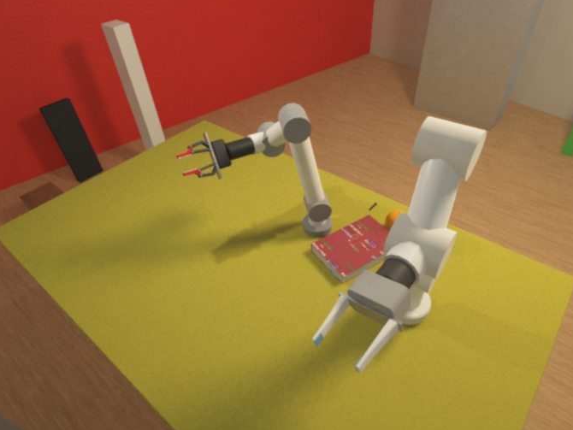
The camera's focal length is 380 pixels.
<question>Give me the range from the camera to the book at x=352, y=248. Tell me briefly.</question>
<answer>The depth is 1.177 m.</answer>
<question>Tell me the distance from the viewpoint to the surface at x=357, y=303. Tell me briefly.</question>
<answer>It's about 0.636 m away.</answer>
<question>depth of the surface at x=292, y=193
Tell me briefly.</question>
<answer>It's about 1.451 m away.</answer>
